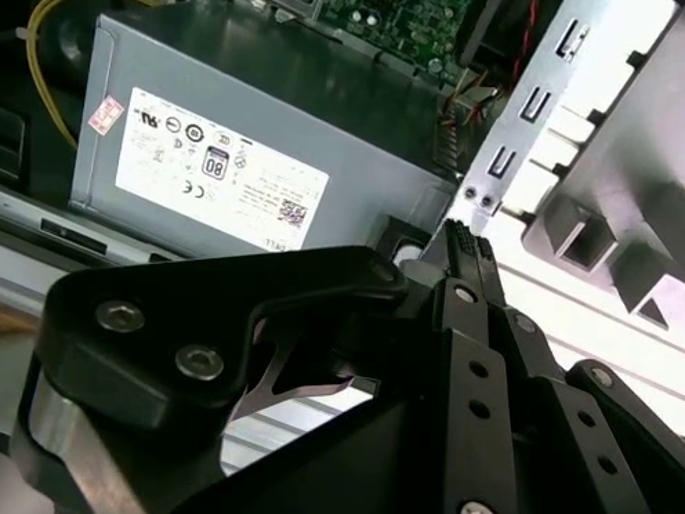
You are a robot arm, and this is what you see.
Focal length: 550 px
the white label at pixel (185, 163) longest visible dimension (cm): 8
